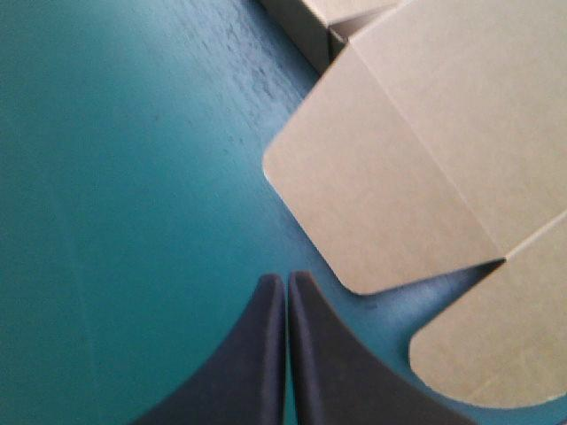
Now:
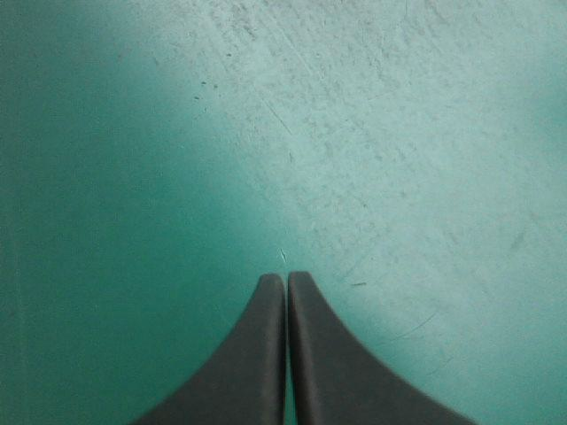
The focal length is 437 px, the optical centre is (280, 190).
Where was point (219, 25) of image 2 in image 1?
[240, 87]
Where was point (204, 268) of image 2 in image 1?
[241, 298]
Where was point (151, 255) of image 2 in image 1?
[197, 288]
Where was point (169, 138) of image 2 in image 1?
[205, 187]
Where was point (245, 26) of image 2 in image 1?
[264, 88]
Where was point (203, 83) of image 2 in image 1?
[230, 139]
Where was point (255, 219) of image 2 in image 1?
[282, 254]
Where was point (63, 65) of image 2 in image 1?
[109, 126]
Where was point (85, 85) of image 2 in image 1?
[130, 143]
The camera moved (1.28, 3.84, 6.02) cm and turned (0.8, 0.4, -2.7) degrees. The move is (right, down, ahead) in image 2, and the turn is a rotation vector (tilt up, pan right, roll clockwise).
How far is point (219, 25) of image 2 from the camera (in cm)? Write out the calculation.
Match in image 1: (240, 87)
Lens distortion: small
Corrected for the turn = (240, 87) rotated by (-0.8, -0.4, 2.7) degrees = (242, 92)
Parallax in y = 92 - 25 = 67 px
Pixels from centre = 92 - 190 = -98 px
Depth = (focal length · move down - pixels from centre · move ahead) / parallax = (437 · 3.84 - (-98) · 6.02) / 67 = (1678.08 - (-589.96)) / 67 = 2268.04 / 67 = 33.9 cm
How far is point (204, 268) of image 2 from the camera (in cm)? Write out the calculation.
Match in image 1: (241, 298)
Lens distortion: small
Corrected for the turn = (241, 298) rotated by (-0.8, -0.4, 2.7) degrees = (233, 303)
Parallax in y = 303 - 268 = 35 px
Pixels from centre = 303 - 190 = 113 px
Depth = (focal length · move down - pixels from centre · move ahead) / parallax = (437 · 3.84 - 113 · 6.02) / 35 = (1678.08 - 680.26) / 35 = 997.82 / 35 = 28.5 cm
